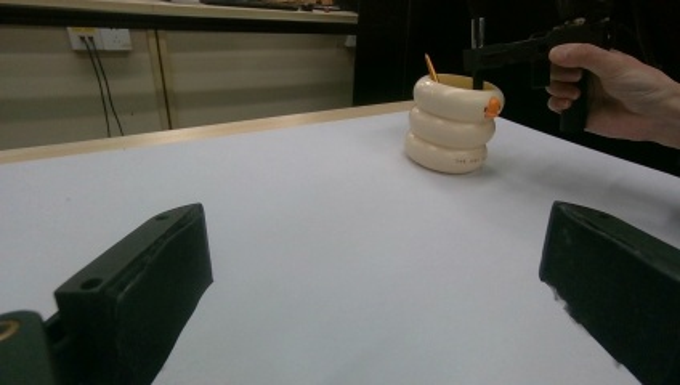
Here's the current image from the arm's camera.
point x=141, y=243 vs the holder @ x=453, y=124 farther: holder @ x=453, y=124
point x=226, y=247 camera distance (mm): 261
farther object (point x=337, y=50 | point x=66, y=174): point x=337, y=50
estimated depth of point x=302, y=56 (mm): 1664
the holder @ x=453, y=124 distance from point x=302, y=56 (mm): 1441
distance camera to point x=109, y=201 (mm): 297
